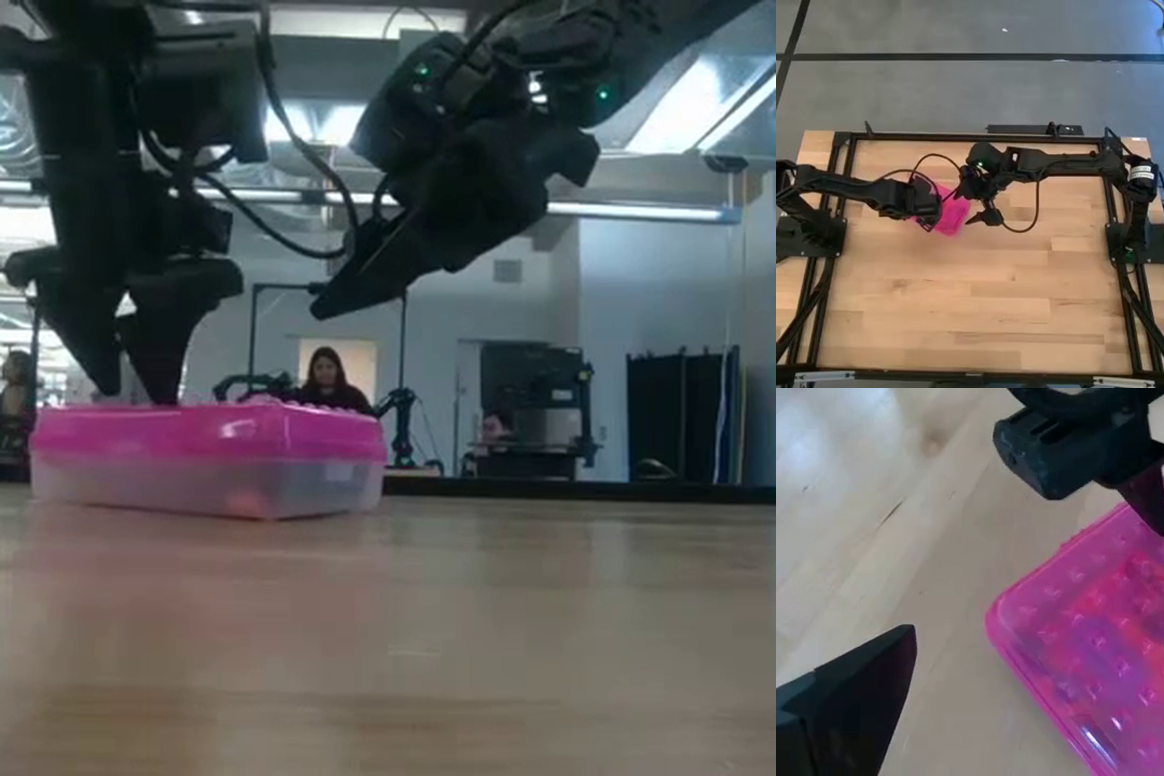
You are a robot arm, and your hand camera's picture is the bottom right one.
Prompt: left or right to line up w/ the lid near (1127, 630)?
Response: right

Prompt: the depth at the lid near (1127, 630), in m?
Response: 0.208

